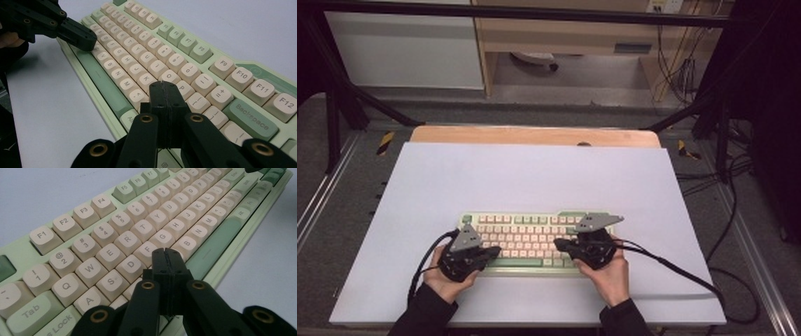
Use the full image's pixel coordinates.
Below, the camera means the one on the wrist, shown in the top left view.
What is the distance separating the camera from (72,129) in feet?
0.554

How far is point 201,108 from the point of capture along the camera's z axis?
133mm

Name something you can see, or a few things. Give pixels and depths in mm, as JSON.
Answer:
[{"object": "green Backspace key", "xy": [253, 119], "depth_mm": 118}]

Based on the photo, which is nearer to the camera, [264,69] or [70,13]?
[264,69]

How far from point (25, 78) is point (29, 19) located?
12.2cm

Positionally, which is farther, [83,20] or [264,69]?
[83,20]

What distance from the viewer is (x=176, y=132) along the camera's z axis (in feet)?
0.249

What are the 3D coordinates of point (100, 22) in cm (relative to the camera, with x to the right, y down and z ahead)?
(-7.4, -9.8, 23.8)

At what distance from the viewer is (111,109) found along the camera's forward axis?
15.2 centimetres

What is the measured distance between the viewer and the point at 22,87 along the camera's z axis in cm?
22.2

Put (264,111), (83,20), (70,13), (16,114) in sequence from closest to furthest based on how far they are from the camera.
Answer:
(264,111), (16,114), (83,20), (70,13)

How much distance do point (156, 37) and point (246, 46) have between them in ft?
0.386

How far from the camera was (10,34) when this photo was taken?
7.28 inches

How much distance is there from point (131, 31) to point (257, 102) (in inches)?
6.50

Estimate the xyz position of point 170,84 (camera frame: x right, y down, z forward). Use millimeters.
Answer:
(16, 0, 108)

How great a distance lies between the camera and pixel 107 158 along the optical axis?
5.1cm

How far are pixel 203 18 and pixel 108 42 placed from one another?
0.506ft

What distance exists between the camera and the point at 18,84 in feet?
0.745
